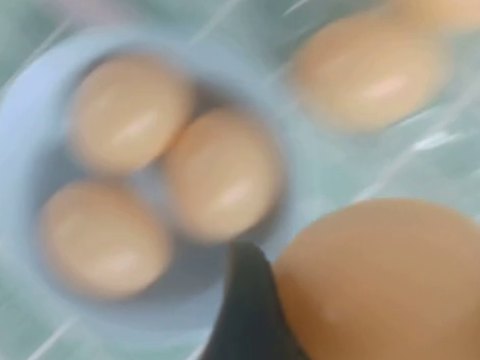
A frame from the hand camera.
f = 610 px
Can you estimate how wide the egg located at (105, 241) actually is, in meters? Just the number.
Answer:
0.052
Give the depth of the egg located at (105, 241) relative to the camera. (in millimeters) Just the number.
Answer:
232
